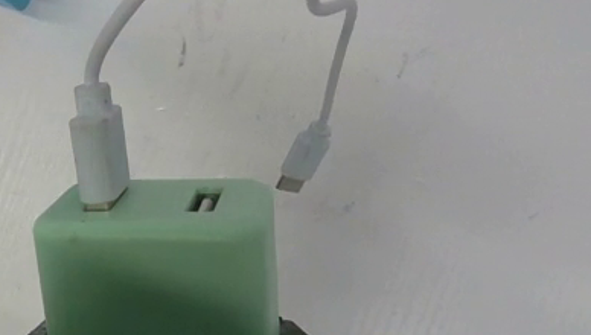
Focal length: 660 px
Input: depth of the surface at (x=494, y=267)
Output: Judging by eye, the surface at (x=494, y=267) is 305 millimeters from the camera.
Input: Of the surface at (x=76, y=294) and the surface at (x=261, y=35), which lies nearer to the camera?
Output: Weighing the surface at (x=76, y=294) against the surface at (x=261, y=35) for camera distance, the nearer is the surface at (x=76, y=294).
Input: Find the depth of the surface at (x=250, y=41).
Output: The depth of the surface at (x=250, y=41) is 318 millimeters.
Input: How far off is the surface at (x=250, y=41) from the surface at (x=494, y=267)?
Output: The distance from the surface at (x=494, y=267) to the surface at (x=250, y=41) is 150 millimeters.
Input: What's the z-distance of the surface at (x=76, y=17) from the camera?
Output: Seen from the camera, the surface at (x=76, y=17) lies at a depth of 320 millimeters.
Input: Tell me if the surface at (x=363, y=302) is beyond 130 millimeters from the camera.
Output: Yes.
